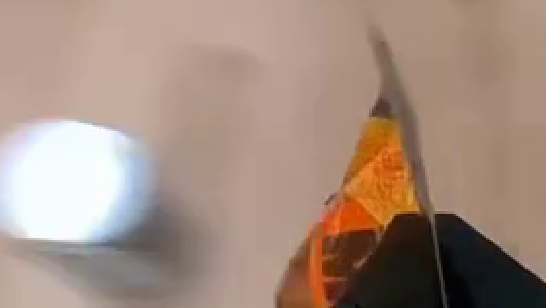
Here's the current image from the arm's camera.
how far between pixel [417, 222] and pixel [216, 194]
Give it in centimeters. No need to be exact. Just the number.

25

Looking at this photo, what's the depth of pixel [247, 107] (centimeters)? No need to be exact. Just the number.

36

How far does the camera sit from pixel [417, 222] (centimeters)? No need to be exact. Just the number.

10

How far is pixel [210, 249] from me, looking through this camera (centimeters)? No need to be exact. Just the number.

34

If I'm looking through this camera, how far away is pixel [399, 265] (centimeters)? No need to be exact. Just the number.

8

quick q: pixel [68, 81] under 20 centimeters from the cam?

No

